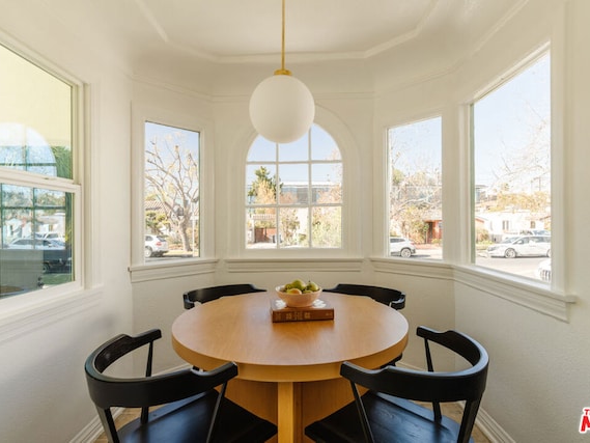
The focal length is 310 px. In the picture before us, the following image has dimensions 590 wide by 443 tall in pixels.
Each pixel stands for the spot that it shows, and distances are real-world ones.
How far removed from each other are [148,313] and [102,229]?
78 cm

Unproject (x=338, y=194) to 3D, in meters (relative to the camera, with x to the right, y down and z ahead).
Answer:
(0.39, -0.24, 2.83)

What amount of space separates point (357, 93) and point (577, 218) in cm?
190

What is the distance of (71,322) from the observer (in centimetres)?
176

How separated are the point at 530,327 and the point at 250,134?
240 cm

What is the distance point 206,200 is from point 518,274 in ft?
7.58

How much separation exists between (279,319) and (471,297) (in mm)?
1367

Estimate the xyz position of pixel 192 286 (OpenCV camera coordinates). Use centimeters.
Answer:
(-87, 55, 267)

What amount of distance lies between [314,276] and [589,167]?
6.36ft

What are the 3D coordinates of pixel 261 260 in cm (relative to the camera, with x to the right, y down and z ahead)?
(-29, 34, 276)

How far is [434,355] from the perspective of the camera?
2384mm

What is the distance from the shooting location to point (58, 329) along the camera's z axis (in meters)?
1.67

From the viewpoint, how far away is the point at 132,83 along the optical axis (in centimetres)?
238

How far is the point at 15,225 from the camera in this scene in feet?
4.91

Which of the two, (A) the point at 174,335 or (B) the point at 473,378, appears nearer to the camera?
(B) the point at 473,378

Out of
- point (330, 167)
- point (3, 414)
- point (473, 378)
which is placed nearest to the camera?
point (473, 378)

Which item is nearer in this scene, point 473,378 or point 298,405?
point 473,378

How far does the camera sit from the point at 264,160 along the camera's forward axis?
9.40 feet

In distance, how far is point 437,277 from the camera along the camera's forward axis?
2389 millimetres

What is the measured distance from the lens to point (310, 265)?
9.04 ft

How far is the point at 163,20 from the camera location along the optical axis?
2032mm

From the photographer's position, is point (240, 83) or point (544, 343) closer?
point (544, 343)

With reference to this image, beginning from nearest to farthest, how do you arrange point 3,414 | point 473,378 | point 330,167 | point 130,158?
point 473,378 → point 3,414 → point 130,158 → point 330,167
